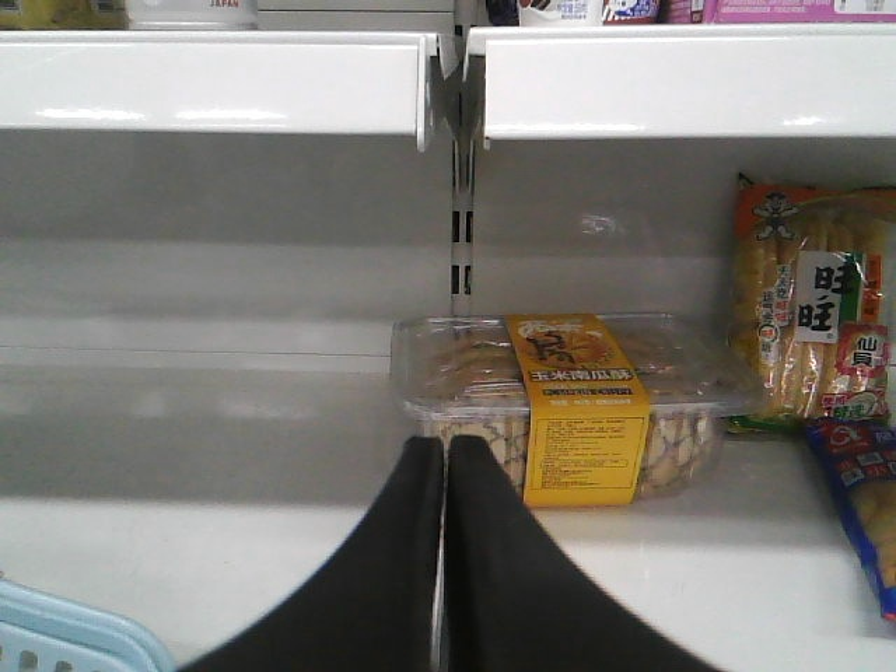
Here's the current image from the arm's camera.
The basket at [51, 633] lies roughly 28.2 centimeters from the fingertips.
